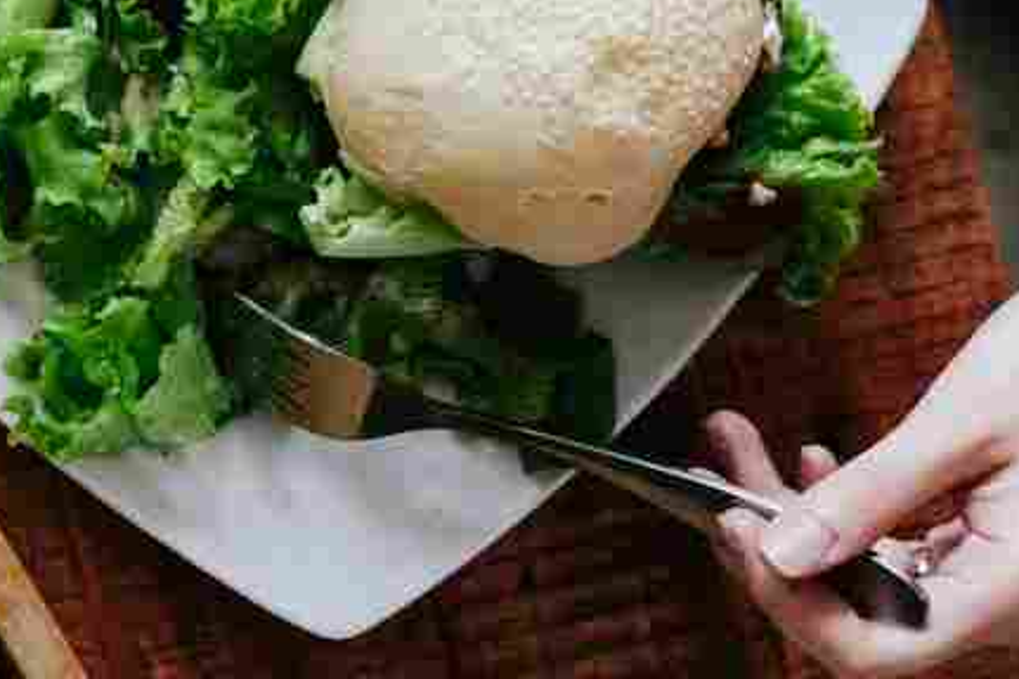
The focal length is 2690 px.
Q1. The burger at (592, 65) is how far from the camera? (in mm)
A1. About 635 mm from the camera.

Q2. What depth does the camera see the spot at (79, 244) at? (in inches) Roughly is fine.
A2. Looks like 27 in.

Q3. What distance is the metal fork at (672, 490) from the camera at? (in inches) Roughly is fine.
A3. I'd estimate 26 in.

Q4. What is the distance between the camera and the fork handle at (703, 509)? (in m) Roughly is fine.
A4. Approximately 0.66 m.

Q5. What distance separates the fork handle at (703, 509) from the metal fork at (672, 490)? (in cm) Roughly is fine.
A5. They're about 1 cm apart.

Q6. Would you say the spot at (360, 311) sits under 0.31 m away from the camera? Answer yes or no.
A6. no

